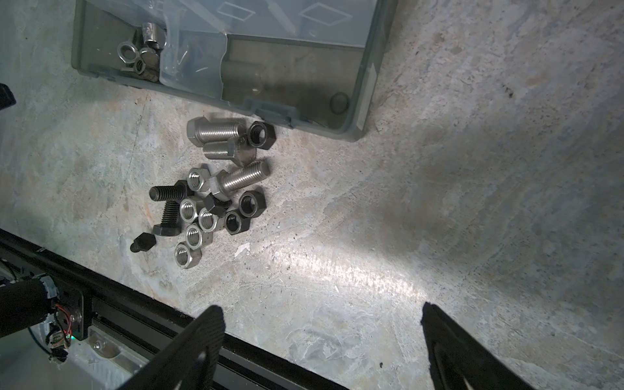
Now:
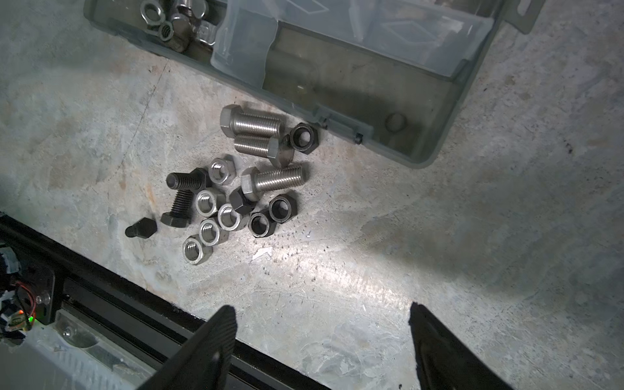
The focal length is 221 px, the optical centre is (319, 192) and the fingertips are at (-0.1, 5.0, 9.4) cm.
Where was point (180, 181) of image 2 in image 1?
[161, 193]
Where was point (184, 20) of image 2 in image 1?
[151, 52]
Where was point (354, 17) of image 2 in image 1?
[277, 13]
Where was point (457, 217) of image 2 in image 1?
[410, 184]
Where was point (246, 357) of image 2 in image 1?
[241, 352]
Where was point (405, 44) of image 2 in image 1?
[328, 27]
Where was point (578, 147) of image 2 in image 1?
[519, 89]
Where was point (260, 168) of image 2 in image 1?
[229, 170]
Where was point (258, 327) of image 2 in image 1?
[247, 321]
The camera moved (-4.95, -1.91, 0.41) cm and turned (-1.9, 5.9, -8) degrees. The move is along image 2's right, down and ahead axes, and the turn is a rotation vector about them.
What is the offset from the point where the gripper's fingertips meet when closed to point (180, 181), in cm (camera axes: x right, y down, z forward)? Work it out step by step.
Same point in image 1: (161, 193)
Lens distortion: small
Corrected for the turn = (161, 193) rotated by (1.9, -5.9, 8) degrees = (126, 160)
Shift in x = 126 - 180 = -54 px
Pixels from centre = 126 - 319 = -193 px
Depth = (focal length * move right - pixels from centre * move ahead) / shift = (221 * (-4.95) - (-193) * 0.41) / (-54) = (-1093.95 - (-79.13)) / (-54) = -1014.82 / (-54) = 18.8 cm
Right of the camera = (x - centre x) * depth / focal length = (180 - 319) * 18.8 / 221 = -11.8 cm
Down from the camera = (y - centre y) * depth / focal length = (181 - 192) * 18.8 / 221 = -0.9 cm
From the fingertips = (right, down, depth) - fingertips = (-11.8, -0.9, 18.8) - (-0.1, 5.0, 9.4) = (-11.7, -5.9, 9.4) cm
Would the fingertips close on that exact spot? no
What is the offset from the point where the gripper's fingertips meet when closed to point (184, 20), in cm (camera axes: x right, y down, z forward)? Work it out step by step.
Same point in image 1: (151, 52)
Lens distortion: small
Corrected for the turn = (151, 52) rotated by (1.9, -5.9, 8) degrees = (132, 2)
Shift in x = 132 - 184 = -52 px
Pixels from centre = 132 - 319 = -187 px
Depth = (focal length * move right - pixels from centre * move ahead) / shift = (221 * (-4.95) - (-187) * 0.41) / (-52) = (-1093.95 - (-76.67)) / (-52) = -1017.28 / (-52) = 19.6 cm
Right of the camera: about -12.1 cm
Down from the camera: about -14.3 cm
From the fingertips = (right, down, depth) - fingertips = (-12.1, -14.3, 19.6) - (-0.1, 5.0, 9.4) = (-12.0, -19.3, 10.2) cm
Would the fingertips close on that exact spot? no
